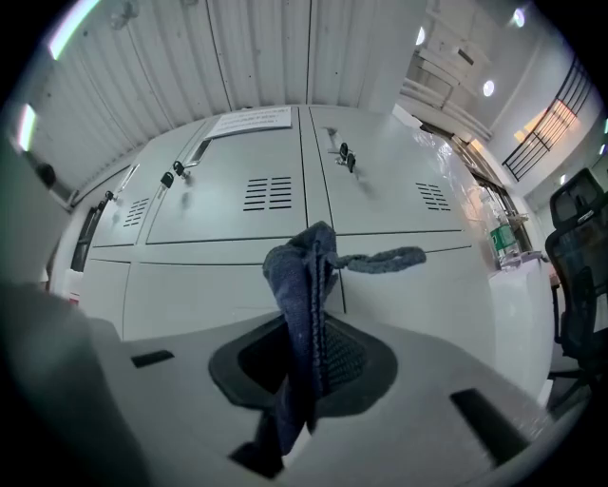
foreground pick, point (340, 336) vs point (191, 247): Point (340, 336).
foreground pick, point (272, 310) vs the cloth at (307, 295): The cloth at (307, 295).
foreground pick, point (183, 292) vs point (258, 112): Point (183, 292).
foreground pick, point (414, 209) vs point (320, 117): Point (414, 209).
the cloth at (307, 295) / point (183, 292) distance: 164 millimetres.
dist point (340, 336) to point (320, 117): 445 millimetres.
